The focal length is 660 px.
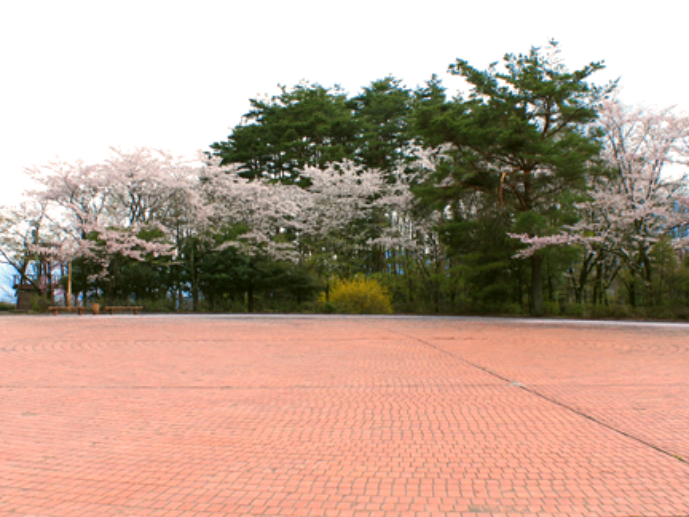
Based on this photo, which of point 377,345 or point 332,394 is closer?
point 332,394

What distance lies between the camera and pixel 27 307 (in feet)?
90.4

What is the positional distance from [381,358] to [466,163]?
15.5 metres

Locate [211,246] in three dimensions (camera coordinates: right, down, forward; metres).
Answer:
(-6.41, -0.58, 31.38)

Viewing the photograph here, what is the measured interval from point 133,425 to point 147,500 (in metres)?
2.15

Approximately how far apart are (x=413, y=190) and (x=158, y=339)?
14.3m

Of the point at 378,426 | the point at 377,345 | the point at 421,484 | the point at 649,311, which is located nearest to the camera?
the point at 421,484

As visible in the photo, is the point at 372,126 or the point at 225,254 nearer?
the point at 225,254

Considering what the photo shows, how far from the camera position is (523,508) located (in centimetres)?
400

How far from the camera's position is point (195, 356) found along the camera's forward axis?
1154 centimetres

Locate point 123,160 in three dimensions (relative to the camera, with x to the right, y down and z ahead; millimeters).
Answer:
(-10557, -4688, 30966)

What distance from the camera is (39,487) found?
13.8ft

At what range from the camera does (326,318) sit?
24701 millimetres

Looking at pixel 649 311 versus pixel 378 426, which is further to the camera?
pixel 649 311

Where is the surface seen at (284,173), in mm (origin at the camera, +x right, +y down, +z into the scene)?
(-3701, -5252, 40360)

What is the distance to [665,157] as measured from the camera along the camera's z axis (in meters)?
26.0

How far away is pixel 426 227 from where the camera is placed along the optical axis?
3116 cm

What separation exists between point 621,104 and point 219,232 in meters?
18.4

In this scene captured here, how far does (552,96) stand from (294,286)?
544 inches

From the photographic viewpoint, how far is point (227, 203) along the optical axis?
33336 millimetres

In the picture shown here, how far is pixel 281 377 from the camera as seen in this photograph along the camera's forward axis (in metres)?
9.22

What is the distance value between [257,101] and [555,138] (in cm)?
2127

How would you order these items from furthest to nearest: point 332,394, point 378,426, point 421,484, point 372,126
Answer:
point 372,126 → point 332,394 → point 378,426 → point 421,484
